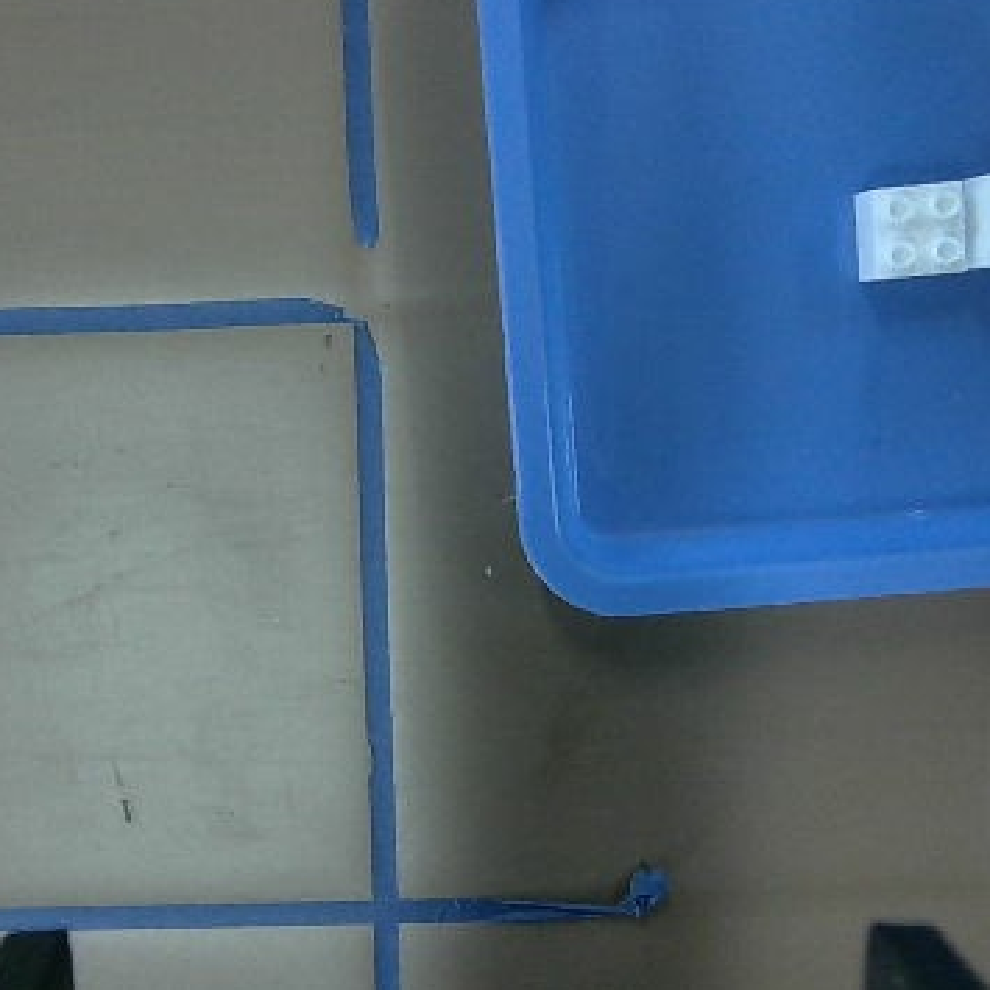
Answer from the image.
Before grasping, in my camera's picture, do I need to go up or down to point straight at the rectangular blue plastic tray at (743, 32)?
up
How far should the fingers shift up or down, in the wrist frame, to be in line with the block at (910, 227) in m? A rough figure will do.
up: 0.11 metres
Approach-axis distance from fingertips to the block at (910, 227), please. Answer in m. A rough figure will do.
about 0.31 metres
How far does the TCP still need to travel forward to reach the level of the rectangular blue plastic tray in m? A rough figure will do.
about 0.33 metres
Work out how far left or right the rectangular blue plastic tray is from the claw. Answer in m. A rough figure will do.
right: 0.12 metres
